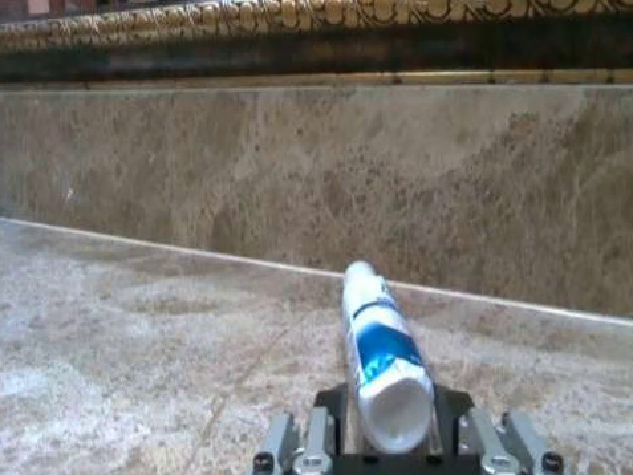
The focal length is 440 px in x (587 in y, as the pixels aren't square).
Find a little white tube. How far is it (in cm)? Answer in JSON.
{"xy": [380, 350], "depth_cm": 22.1}
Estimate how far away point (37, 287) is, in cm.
39.6
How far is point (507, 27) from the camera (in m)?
0.287
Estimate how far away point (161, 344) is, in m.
0.311
